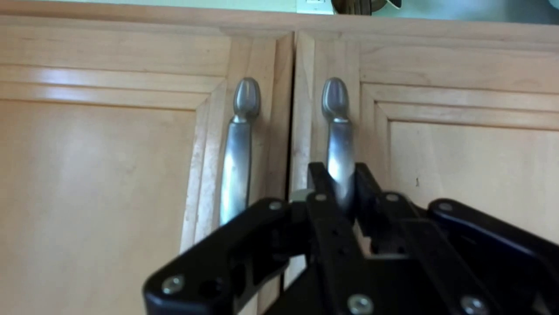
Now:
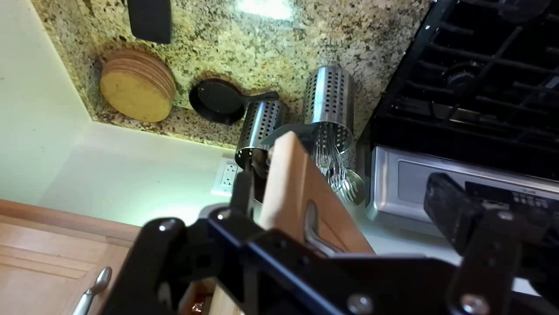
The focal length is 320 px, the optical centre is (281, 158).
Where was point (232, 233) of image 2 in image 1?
on the gripper
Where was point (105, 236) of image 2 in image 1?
[219, 28]
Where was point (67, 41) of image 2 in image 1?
out of view
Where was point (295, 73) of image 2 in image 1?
out of view
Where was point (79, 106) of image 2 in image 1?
out of view
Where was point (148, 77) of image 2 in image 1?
out of view
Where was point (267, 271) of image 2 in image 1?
on the gripper
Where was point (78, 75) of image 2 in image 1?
out of view
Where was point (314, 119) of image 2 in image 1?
out of view
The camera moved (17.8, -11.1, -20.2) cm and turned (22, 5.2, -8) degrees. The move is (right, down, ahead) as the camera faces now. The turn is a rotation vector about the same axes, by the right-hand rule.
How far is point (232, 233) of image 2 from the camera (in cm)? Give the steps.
Same point in image 1: it moves with the camera, so can't triangulate
Depth by eye ~ 10.4 cm
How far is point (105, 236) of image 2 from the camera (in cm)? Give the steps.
Same point in image 1: (219, 28)
Lens distortion: small
With the camera's turn undone = (219, 28) rotated by (-22, -5.2, 8) degrees = (204, 147)
Shift in x = 204 - 105 = 99 px
Pixels from centre = 204 - 281 = -77 px
Depth = (focal length * move right - pixels from centre * move ahead) / shift = (320 * 17.8 - (-77) * (-20.2)) / 99 = (5696 - 1555.4) / 99 = 4140.6 / 99 = 41.8 cm
